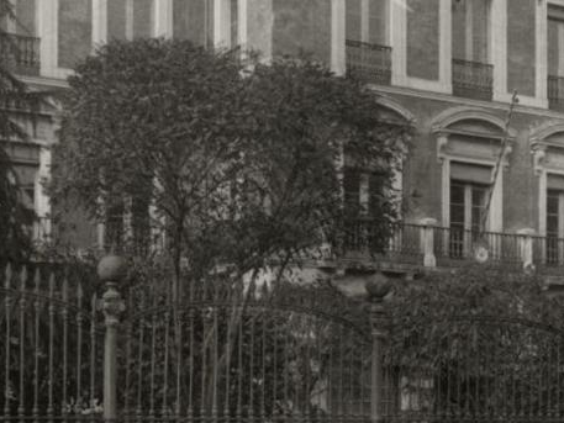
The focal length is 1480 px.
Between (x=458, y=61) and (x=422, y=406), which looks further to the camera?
(x=458, y=61)

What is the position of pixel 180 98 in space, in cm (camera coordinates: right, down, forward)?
(-149, -169, 2227)

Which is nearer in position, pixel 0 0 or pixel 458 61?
pixel 0 0

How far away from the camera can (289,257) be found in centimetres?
2234

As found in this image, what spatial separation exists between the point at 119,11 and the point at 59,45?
1.67 meters

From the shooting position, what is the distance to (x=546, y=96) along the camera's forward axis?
35.1m

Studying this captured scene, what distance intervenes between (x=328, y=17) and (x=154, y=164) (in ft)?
34.4

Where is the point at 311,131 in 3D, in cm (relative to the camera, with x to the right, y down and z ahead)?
(46, -123, 2279)

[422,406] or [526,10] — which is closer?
[422,406]

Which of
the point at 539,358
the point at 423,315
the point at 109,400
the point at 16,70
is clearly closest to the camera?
the point at 109,400

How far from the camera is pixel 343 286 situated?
31.5m

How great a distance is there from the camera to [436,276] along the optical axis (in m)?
24.3

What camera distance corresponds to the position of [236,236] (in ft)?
72.0

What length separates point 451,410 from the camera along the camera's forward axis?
1412 centimetres

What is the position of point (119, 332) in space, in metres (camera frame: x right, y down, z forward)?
(-1.35, 1.01, 12.61)

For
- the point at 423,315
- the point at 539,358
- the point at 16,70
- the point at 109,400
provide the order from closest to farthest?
the point at 109,400, the point at 539,358, the point at 423,315, the point at 16,70

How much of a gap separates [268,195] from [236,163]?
2.25 ft

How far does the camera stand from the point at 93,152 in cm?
2249

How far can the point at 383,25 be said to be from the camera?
1296 inches

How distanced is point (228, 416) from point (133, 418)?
0.87 meters

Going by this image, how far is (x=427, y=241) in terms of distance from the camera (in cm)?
3306

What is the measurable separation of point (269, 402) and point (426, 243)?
2027 centimetres

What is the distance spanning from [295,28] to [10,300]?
2003 cm
